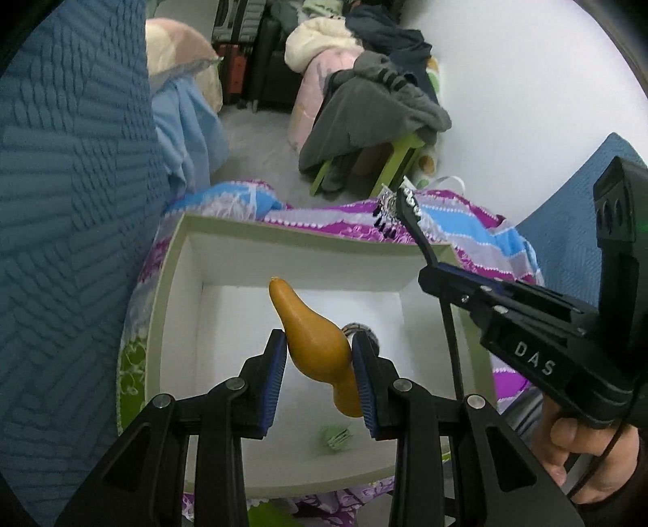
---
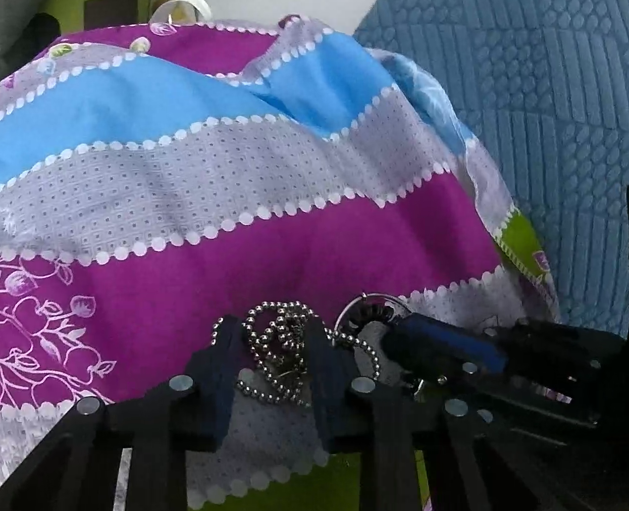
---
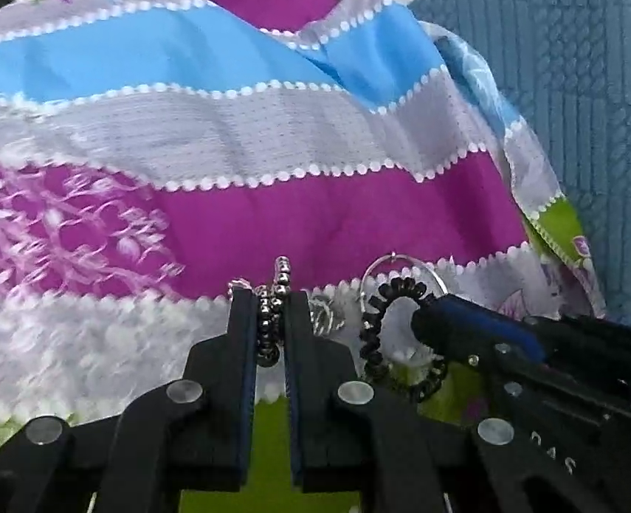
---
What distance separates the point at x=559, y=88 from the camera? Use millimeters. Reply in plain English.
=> Somewhere near 265 mm.
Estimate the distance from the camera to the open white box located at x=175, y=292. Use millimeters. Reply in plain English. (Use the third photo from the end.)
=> About 154 mm.
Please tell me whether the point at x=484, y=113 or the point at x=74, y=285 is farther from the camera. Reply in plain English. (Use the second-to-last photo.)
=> That's the point at x=484, y=113.
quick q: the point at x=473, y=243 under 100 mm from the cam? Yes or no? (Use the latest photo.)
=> no
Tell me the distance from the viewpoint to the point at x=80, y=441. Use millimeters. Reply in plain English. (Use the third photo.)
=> Depth: 68 mm.
